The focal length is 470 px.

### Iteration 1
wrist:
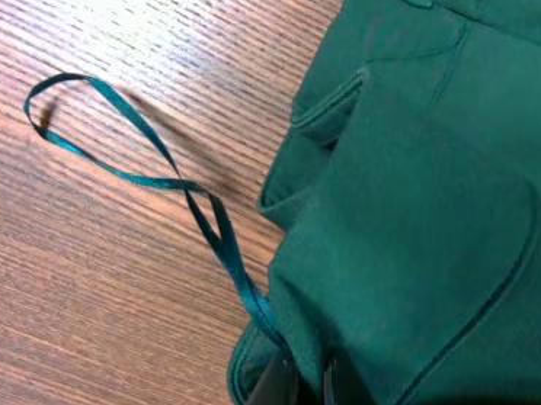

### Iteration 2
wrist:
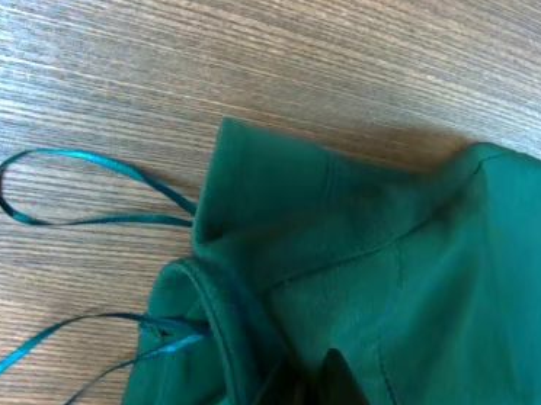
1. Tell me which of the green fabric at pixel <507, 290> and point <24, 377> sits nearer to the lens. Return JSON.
{"estimate": "point <24, 377>"}
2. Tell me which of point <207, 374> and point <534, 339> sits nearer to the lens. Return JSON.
{"estimate": "point <207, 374>"}
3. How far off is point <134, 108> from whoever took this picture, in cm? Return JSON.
{"estimate_cm": 17.5}
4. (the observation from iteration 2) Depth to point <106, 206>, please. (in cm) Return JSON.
{"estimate_cm": 17.9}
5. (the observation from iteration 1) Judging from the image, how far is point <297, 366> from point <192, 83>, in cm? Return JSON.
{"estimate_cm": 9.6}
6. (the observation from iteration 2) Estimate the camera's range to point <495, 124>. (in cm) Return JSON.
{"estimate_cm": 21.9}
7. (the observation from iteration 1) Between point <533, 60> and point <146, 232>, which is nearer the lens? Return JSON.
{"estimate": "point <533, 60>"}
